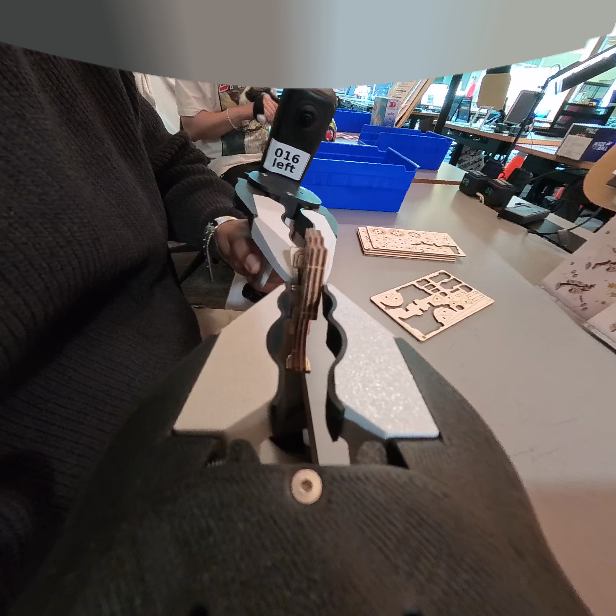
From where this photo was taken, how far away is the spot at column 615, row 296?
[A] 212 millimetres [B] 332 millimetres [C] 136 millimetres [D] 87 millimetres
[B]
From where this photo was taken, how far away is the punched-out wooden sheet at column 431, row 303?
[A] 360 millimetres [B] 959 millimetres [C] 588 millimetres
[A]
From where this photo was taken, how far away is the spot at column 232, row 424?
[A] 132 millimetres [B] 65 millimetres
[B]
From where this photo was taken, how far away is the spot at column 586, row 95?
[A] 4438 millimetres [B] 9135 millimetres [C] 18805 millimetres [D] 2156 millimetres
[A]
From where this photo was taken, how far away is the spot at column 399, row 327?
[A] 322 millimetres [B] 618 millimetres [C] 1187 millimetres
[A]
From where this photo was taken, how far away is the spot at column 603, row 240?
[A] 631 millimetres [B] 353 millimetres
[B]
